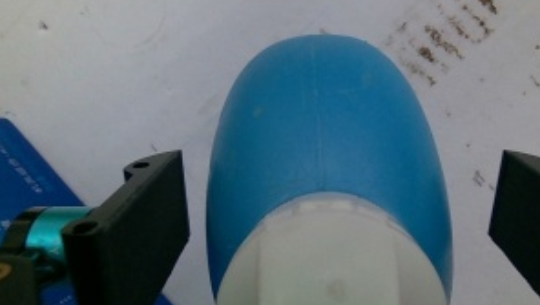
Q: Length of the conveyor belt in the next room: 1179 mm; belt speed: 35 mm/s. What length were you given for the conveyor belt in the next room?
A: The conveyor belt's length was given as 1179 mm.
Q: What is the depth value of the point at (537, 125) (inches)?
A: 8.7
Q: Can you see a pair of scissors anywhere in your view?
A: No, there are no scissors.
Q: Estimate the camera's range to the point at (466, 72). Report lengths in inches.
A: 8.9
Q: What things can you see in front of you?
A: I can see a blue bottle with a white cap, a flat blue item with pale print, and my black gripper jaws over a marked white surface.
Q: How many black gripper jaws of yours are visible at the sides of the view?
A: Two black gripper jaws are visible.
Q: please estimate depth for the bottle located at (329, 128)
Report lengths in inches.
A: 3.2
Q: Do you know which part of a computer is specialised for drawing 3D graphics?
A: The graphics processor, or GPU.
